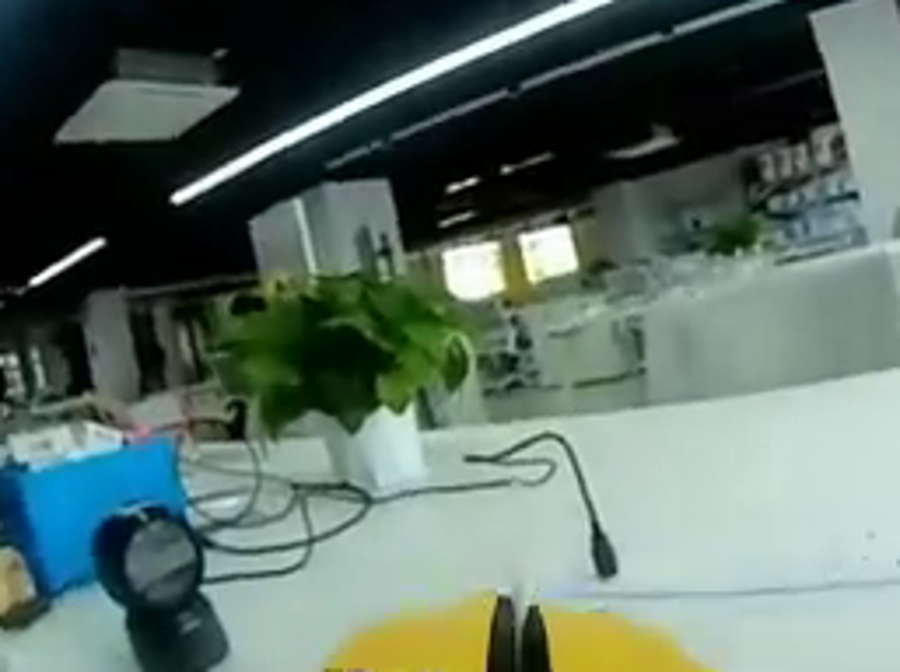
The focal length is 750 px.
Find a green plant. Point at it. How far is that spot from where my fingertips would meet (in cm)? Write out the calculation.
Where the fingertips would meet: pixel (616, 548), depth ≈ 12.8 cm
Green plant: pixel (344, 344), depth ≈ 94.7 cm
Ahead = object depth - fingertip depth = 94.7 - 12.8 = 81.9 cm
Right of the fingertips ≈ -28.8 cm
Down from the fingertips ≈ 7.5 cm
Distance = √(ahead² + right² + down²) = √(81.9² + (-28.8)² + 7.5²) = 87.1 cm
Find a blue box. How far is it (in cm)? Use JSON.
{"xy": [57, 502], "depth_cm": 66.1}
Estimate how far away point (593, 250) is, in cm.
538.6
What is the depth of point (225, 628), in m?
0.54
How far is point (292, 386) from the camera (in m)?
0.93
